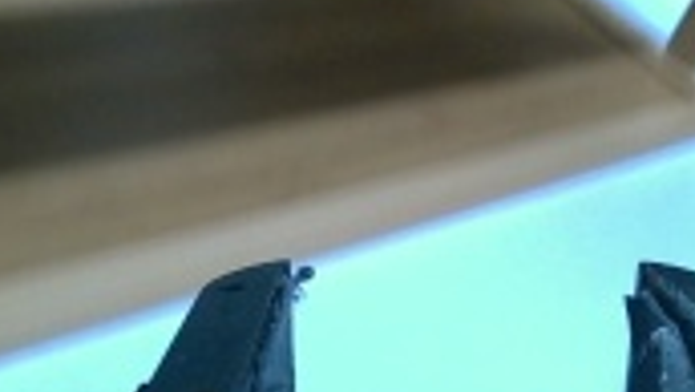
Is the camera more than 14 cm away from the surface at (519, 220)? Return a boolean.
true

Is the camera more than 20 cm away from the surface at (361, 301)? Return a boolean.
true

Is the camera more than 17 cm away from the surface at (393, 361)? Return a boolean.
true

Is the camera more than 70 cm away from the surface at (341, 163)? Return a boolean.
false

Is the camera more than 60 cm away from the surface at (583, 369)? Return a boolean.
false

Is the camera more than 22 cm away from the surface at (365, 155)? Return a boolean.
true

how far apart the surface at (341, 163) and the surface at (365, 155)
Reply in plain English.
The vector from the surface at (341, 163) to the surface at (365, 155) has a length of 1.2 cm.

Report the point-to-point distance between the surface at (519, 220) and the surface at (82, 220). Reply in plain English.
The estimated distance from the surface at (82, 220) to the surface at (519, 220) is 16.2 cm.

